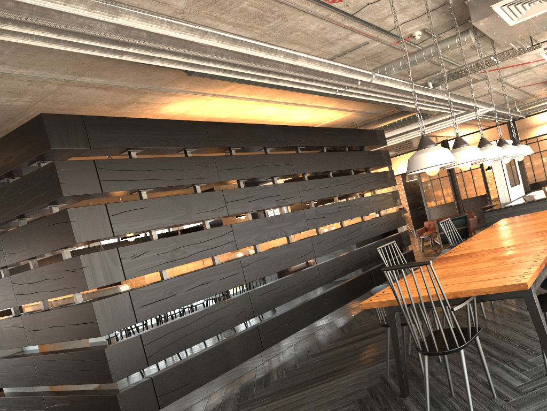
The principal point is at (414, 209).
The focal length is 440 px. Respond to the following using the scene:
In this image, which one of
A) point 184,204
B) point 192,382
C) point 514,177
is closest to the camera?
point 192,382

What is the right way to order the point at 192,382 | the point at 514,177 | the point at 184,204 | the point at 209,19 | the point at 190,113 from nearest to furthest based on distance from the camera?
the point at 209,19
the point at 192,382
the point at 184,204
the point at 190,113
the point at 514,177

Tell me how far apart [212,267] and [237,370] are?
3.63ft

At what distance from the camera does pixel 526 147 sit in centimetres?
527

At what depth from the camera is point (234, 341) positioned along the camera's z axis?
4629 mm

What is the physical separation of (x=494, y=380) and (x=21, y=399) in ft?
15.1

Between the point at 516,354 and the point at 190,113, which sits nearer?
the point at 516,354

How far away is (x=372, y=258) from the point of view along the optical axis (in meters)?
7.16

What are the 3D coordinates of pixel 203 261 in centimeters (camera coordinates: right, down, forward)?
(-263, 64, 555)

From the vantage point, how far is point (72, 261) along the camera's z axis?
3.59m

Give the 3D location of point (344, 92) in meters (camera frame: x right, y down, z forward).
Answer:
(-0.80, -1.33, 5.06)

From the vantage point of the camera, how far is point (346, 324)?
5777 mm

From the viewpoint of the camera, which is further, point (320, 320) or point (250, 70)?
point (320, 320)

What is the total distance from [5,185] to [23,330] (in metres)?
1.34

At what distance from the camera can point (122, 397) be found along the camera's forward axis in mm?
3612

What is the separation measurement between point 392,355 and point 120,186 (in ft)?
9.45

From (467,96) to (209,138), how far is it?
552 cm

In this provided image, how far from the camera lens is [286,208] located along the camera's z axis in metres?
17.0

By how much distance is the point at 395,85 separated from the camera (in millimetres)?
5179

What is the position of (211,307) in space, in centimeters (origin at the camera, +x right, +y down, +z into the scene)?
(-204, 98, 447)

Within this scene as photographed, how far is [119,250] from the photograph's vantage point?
12.5 feet

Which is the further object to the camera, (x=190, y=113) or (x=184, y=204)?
(x=190, y=113)

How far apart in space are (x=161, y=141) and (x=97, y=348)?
194cm
